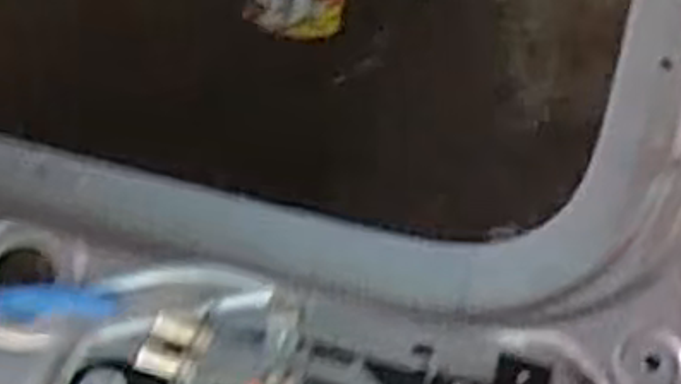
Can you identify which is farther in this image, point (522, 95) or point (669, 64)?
point (522, 95)

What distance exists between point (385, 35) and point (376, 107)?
0.322ft

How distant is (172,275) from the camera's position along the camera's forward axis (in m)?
0.59

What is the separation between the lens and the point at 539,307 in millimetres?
625

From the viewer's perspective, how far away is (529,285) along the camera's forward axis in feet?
2.08

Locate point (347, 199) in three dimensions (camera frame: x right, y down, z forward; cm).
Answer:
(1.0, 1.1, 164.4)

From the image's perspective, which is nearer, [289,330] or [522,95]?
[289,330]

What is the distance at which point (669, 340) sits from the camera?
0.58 m

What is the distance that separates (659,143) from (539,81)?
35.01 inches

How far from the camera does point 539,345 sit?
0.59 m

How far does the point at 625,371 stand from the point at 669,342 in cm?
2.8

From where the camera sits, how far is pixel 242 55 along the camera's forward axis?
5.403ft

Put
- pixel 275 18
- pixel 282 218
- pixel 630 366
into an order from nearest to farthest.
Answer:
pixel 630 366 → pixel 282 218 → pixel 275 18

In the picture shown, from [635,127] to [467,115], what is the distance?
35.15 inches

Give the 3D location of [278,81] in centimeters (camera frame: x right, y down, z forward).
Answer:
(-8.4, -15.1, 159.9)

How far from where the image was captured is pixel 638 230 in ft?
2.08

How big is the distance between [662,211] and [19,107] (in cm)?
114.5

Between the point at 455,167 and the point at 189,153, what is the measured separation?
0.36m

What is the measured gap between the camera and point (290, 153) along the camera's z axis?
1.62 meters

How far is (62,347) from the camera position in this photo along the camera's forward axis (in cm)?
57.7

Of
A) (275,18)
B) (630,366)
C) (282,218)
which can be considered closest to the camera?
(630,366)

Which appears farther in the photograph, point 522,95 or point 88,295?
point 522,95

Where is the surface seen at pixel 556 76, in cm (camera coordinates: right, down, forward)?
(28.0, -15.0, 152.3)
